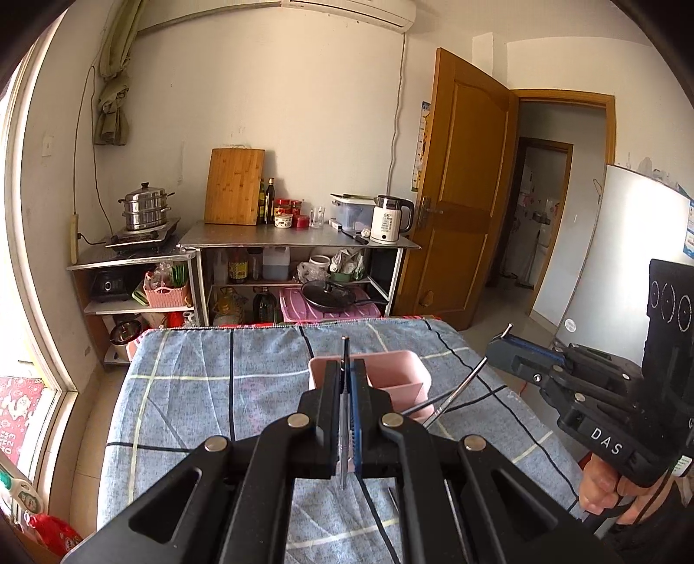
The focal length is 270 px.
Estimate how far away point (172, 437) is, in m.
0.295
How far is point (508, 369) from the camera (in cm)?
13.3
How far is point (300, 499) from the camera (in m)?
0.261
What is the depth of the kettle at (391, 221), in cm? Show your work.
Actual size ≈ 23.3 cm
Edges: (389, 243), (395, 197)
Size in the image = √((395 - 389)² + (243 - 197)²) = 46 px
Depth = focal length · actual size / size in the image = 270 · 23.3 / 46 = 136.8 cm
